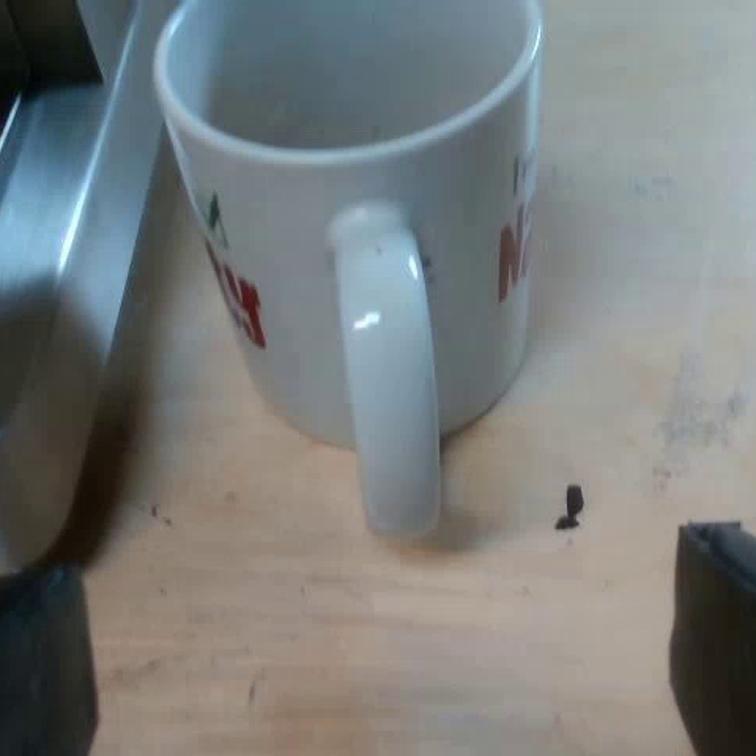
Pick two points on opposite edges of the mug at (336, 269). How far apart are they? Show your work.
Real size ≈ 7.6 cm
Opposite edges: (213, 269), (528, 269)
Size in pixels = 528 − 213 = 315 px
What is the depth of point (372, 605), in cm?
22.8
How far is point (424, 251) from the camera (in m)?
0.200
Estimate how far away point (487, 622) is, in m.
0.223
